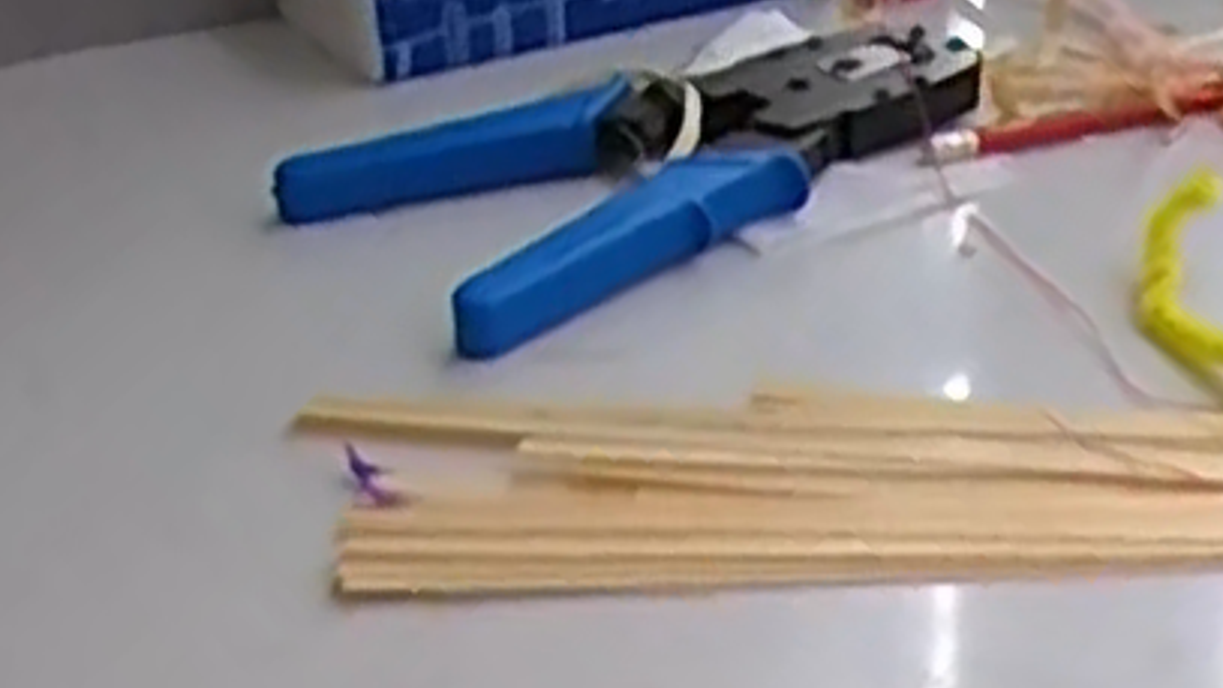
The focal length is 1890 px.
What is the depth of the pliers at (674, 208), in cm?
51.0
